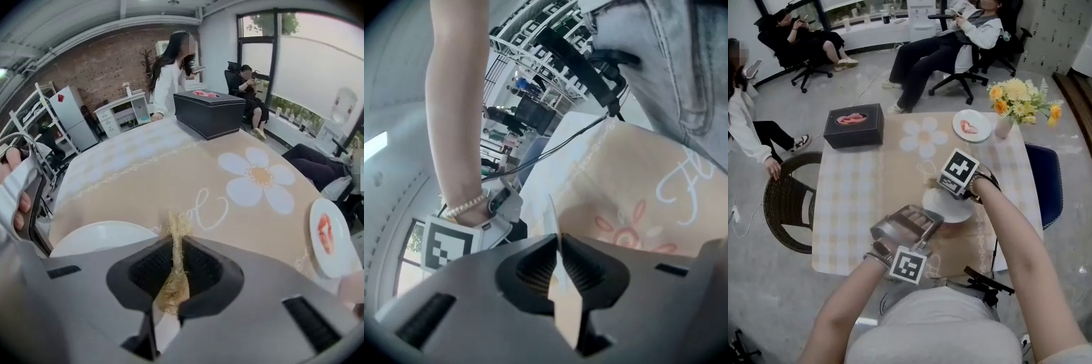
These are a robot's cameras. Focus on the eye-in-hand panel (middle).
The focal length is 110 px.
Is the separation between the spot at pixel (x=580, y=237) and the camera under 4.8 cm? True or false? False.
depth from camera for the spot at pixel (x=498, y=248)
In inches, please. 2.7 in.
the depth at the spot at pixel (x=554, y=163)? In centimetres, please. 32.7 cm.
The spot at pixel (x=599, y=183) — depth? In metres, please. 0.175 m.
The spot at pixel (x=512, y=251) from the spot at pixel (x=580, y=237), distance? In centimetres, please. 6.2 cm.
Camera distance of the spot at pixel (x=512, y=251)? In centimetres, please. 6.7 cm.
